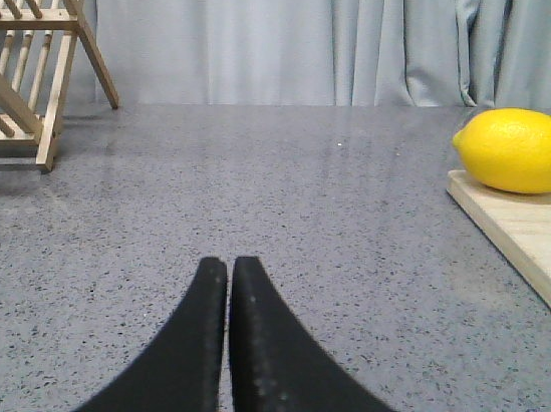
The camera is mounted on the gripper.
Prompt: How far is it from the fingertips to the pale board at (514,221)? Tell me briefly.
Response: Something like 29.1 cm.

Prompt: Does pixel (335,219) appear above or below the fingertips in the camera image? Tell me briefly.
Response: Pixel (335,219) appears above the fingertips in the camera image.

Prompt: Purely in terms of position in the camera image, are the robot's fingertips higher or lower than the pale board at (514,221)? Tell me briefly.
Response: In the camera image, the robot's fingertips appear lower than the pale board at (514,221).

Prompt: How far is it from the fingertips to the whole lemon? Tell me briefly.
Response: Something like 31.6 cm.

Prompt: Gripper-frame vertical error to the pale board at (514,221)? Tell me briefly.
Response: It's 9.0 cm down.

